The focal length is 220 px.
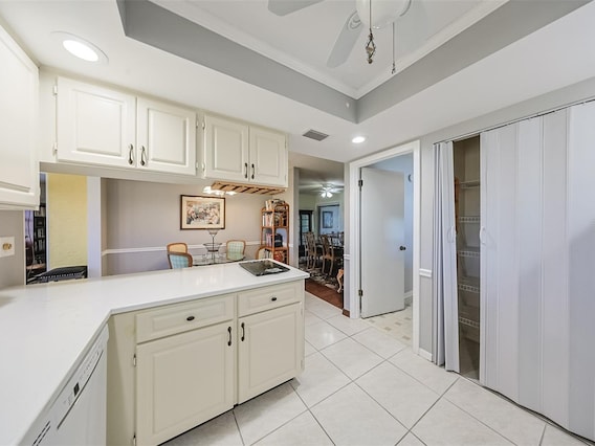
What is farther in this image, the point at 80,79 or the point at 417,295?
the point at 417,295

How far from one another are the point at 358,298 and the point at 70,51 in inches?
131

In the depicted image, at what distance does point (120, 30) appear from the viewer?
99 centimetres

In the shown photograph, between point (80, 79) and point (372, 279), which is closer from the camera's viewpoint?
point (80, 79)

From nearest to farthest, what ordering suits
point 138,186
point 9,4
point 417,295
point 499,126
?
point 9,4
point 499,126
point 417,295
point 138,186

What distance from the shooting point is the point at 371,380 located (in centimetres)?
184

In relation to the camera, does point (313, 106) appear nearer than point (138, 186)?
Yes

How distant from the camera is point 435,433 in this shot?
1.39 meters

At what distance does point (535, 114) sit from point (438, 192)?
755mm

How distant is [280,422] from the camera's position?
56.7 inches

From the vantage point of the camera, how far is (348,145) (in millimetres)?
2444

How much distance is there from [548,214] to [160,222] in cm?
494

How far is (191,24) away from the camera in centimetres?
118

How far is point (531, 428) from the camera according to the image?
1.43 m

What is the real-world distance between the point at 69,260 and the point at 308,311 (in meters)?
3.67

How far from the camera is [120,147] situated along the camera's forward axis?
54.0 inches

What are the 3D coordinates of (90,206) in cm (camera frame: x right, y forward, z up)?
(-288, 301, 23)

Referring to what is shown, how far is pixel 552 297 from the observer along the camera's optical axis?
57.7 inches

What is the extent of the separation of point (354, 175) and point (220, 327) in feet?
7.96

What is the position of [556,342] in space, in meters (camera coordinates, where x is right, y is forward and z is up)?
(1.66, 1.45, -0.77)

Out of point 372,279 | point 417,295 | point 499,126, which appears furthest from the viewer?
point 372,279

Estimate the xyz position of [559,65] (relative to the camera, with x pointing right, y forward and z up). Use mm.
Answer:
(1429, 1234, 860)

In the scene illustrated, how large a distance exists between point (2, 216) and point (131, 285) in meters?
0.78
